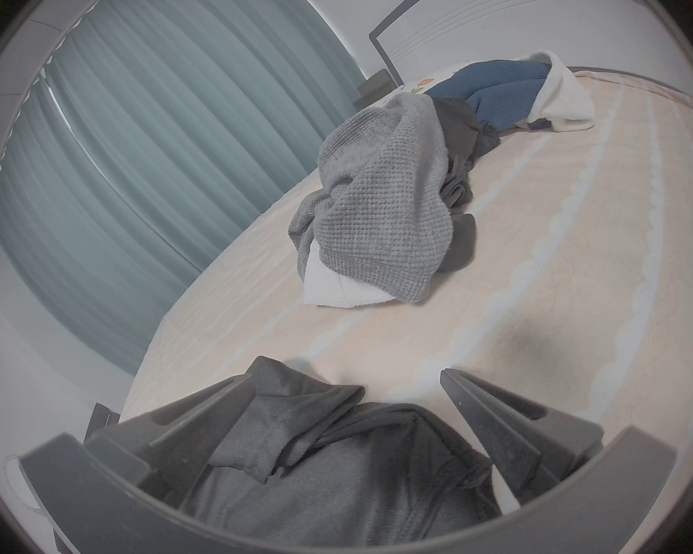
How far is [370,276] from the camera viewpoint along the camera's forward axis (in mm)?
130

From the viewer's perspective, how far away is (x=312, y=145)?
1133 mm

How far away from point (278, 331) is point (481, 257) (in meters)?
0.202

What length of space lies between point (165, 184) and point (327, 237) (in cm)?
144.8

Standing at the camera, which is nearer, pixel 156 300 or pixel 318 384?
pixel 318 384

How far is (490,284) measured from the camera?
118mm

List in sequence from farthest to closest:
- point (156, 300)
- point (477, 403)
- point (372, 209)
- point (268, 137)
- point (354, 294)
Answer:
point (156, 300) > point (268, 137) > point (354, 294) > point (372, 209) > point (477, 403)

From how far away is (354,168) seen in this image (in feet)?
0.440

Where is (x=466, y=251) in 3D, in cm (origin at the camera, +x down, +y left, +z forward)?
(-1.8, -8.7, 13.5)

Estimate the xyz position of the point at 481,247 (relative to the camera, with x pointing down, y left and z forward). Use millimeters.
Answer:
(-23, -105, 140)

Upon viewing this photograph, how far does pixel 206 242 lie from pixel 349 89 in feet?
4.617

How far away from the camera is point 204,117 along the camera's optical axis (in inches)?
32.57

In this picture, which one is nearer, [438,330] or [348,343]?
[438,330]

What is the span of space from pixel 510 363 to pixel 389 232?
97 mm

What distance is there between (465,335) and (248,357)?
21.6 cm

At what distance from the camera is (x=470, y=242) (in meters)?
0.137

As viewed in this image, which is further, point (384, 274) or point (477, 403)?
point (384, 274)

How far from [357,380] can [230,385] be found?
0.081 meters

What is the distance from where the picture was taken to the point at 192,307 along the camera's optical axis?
572mm

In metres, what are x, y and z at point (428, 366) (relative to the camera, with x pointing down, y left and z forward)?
(0.052, -0.048, 0.108)

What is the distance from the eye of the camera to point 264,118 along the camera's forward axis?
96.0 cm

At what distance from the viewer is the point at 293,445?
0.269ft

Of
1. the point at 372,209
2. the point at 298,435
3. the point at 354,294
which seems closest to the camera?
the point at 298,435
